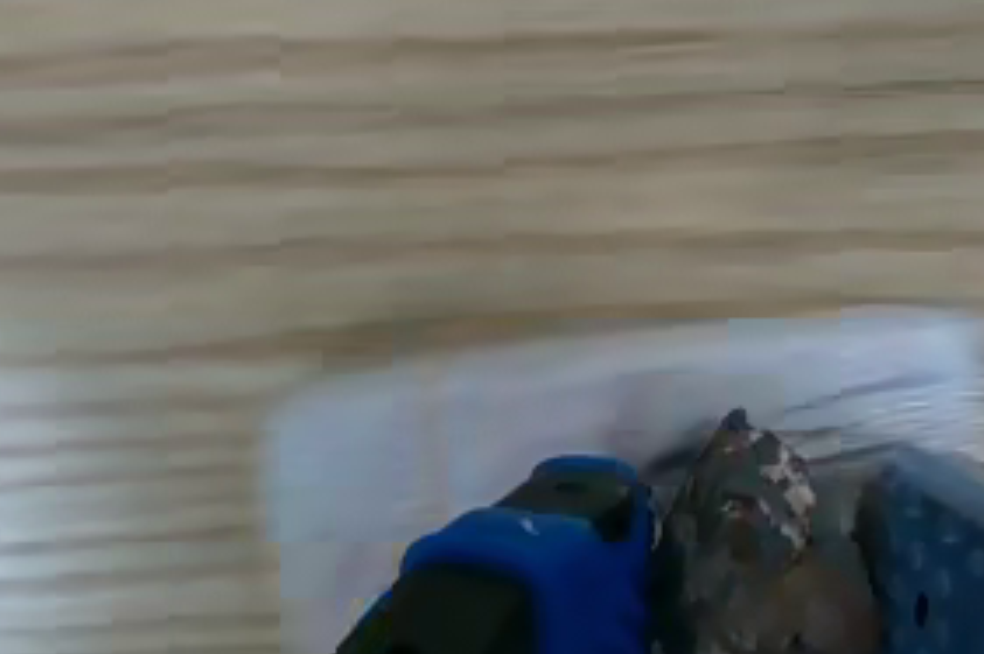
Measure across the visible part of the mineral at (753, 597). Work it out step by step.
Real span ≈ 2.3 cm
Edge pixels: (653, 591), (877, 605)
Span in the image = √((877 − 653)² + (605 − 591)²) = 224 px
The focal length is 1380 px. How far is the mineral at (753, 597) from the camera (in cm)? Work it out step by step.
Distance = focal length × real span ÷ span in the image = 1380 × 2.3 ÷ 224 = 14.2 cm
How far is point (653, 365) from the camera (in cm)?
12.6
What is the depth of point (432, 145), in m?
0.119
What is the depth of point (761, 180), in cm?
12.0
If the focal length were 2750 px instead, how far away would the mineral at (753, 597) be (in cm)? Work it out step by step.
Distance = focal length × real span ÷ span in the image = 2750 × 2.3 ÷ 224 = 28.2 cm
